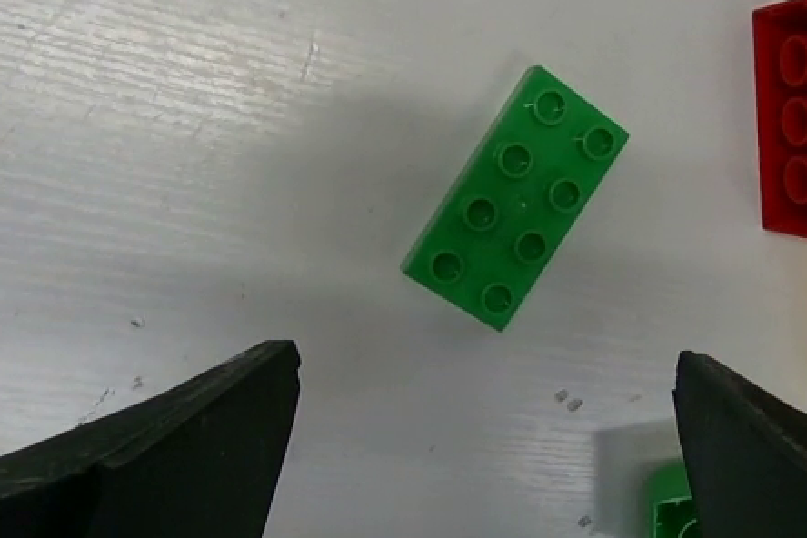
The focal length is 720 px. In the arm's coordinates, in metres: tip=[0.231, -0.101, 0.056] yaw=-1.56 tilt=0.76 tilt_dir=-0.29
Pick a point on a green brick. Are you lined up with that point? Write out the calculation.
Green brick: pixel (549, 149)
Where the gripper would land if it went straight down: (440, 317)
Gap right in the image ≈ 0.027 m
Gap up in the image ≈ 0.046 m
Image right, in the arm's axes = (cos(yaw), sin(yaw)) = (cos(-1.56), sin(-1.56)) = (0.011, -1.000)
Image up, in the arm's axes = (-sin(yaw), cos(yaw)) = (1.000, 0.011)
Move = gap right × image right + gap up × image up = 0.027 × (0.011, -1.000) + 0.046 × (1.000, 0.011) = (0.046, -0.026) m
Target = tip + move = (0.231, -0.101) + (0.046, -0.026) = (0.277, -0.127) m
Length of the move = √(0.046² + (-0.026)²) = 0.053 m
Lined up (within 0.02 m)? 0.053 ≥ 0.02, so no
